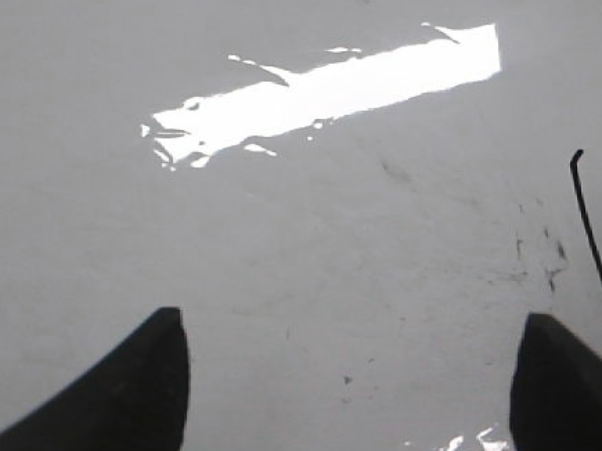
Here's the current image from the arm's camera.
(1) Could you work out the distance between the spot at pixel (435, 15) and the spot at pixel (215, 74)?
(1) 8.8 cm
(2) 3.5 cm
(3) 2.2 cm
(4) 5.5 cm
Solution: 1
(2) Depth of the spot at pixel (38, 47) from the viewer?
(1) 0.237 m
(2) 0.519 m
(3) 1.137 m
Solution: 1
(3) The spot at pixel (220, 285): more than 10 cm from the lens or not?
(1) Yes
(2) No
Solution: 1
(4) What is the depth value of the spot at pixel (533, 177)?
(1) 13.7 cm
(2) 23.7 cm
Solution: 2
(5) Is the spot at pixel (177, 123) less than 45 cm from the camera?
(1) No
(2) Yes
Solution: 2
